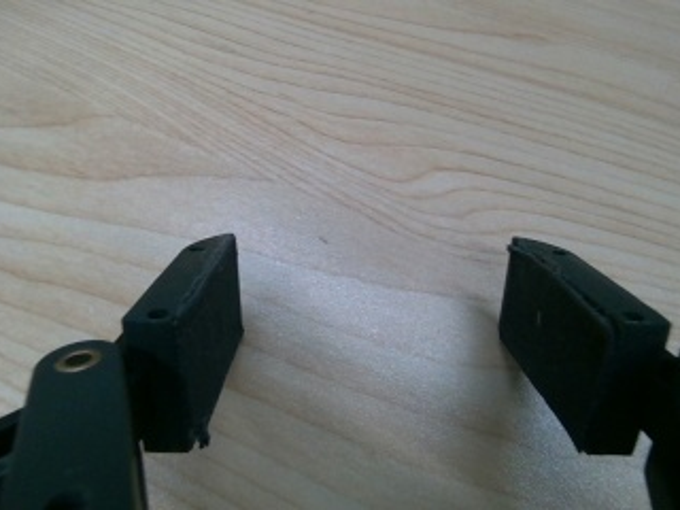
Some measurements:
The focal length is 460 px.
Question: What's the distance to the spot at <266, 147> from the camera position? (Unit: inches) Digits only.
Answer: 5.2

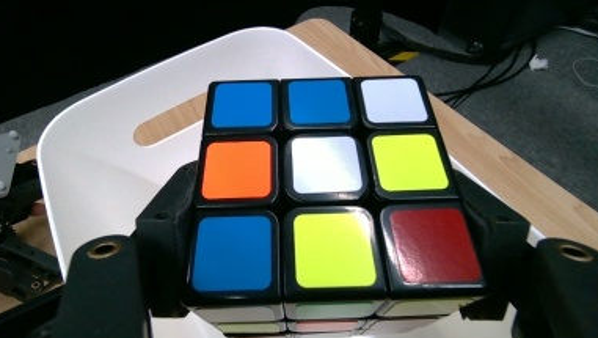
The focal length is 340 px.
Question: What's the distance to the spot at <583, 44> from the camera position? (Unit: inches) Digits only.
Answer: 54.5

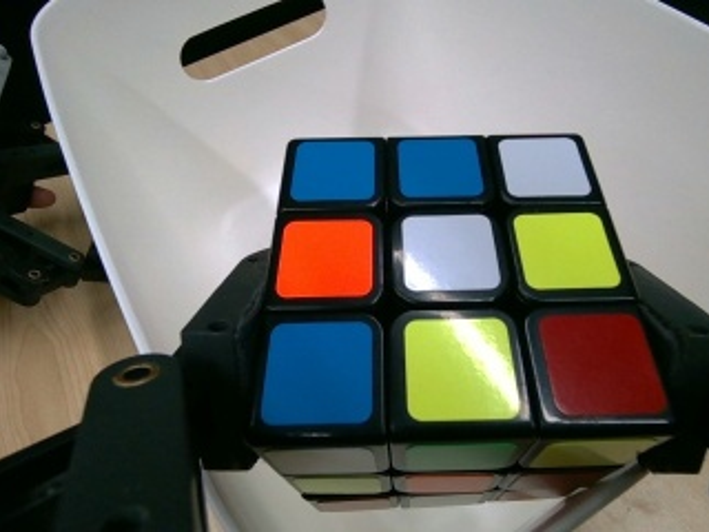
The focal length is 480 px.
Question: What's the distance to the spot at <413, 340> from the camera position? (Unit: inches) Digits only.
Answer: 2.8

